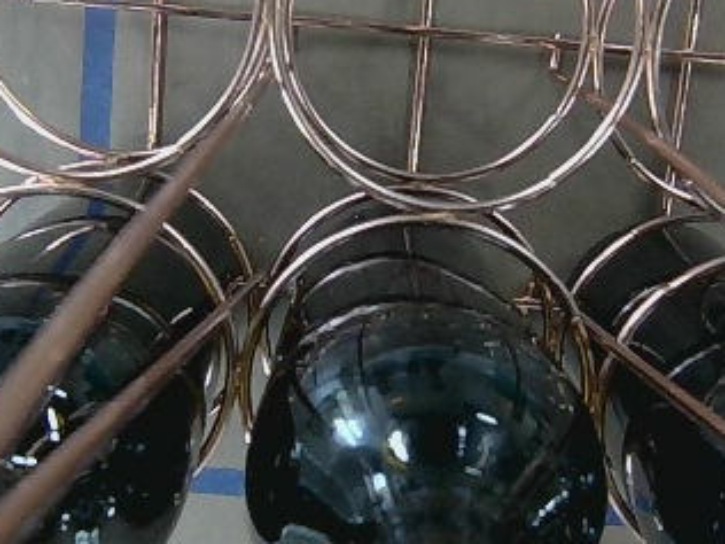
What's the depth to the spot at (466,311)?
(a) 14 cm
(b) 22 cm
b
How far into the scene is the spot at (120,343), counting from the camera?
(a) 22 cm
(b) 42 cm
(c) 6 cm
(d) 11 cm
a
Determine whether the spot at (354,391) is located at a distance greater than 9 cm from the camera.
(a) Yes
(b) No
a
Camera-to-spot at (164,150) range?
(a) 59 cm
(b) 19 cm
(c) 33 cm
c
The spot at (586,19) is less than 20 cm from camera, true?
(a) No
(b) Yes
a
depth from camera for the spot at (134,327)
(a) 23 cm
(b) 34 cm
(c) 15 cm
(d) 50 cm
a
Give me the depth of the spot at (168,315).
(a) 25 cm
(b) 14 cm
a
